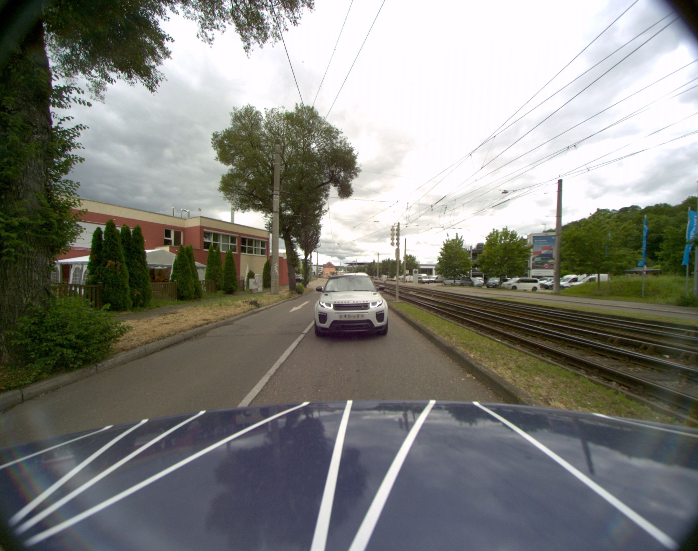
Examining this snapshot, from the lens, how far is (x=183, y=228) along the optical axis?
24.1 meters

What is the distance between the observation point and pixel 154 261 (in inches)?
601

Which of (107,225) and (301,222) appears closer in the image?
(107,225)

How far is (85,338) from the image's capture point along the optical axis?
4.03 m

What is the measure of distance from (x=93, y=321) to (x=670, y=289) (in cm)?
3486

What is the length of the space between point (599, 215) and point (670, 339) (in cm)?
2133

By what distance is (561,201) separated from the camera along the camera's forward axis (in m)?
23.7

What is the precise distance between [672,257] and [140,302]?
52.4 m

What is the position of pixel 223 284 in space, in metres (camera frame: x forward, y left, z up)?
(17.09, 8.82, -0.42)

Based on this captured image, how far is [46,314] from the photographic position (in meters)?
3.90

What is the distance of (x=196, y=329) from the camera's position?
7.29 m

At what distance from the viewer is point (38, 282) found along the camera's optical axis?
12.2ft

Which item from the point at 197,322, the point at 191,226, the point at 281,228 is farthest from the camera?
the point at 191,226

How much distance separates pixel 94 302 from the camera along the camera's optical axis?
29.3 ft

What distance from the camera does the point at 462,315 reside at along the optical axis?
11084 mm

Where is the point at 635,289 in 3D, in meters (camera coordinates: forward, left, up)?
(21.38, -24.91, -1.02)

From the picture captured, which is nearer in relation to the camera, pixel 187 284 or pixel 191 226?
pixel 187 284

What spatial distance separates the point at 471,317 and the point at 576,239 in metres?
19.2

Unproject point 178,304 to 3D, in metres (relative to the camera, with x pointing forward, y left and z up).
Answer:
(12.47, 8.77, -1.33)

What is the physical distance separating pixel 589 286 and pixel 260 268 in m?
35.9

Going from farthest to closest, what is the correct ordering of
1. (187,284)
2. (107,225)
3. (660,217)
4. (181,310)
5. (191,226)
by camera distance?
(660,217) → (191,226) → (187,284) → (181,310) → (107,225)

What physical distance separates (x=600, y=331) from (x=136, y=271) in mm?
17275

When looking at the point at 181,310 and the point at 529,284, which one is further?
the point at 529,284
